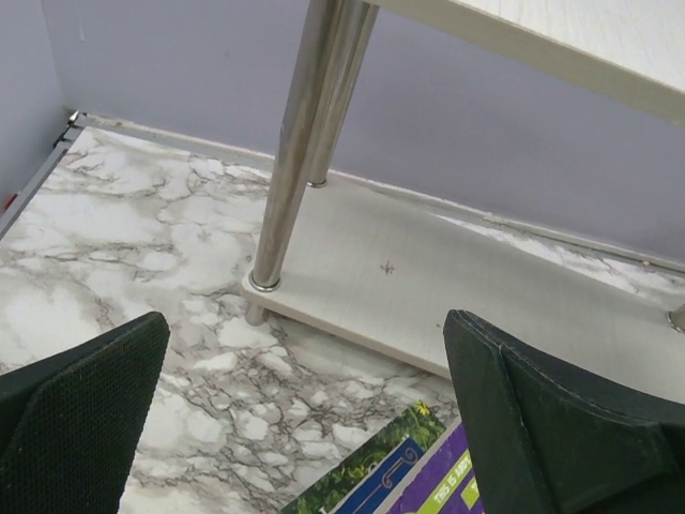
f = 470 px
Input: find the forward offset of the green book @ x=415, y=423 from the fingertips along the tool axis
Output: 0.038 m
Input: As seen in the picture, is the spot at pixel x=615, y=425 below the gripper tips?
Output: yes
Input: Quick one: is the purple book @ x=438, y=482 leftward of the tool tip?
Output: no
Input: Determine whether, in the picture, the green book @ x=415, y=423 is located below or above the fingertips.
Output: below
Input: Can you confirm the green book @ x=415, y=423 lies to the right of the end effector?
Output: yes
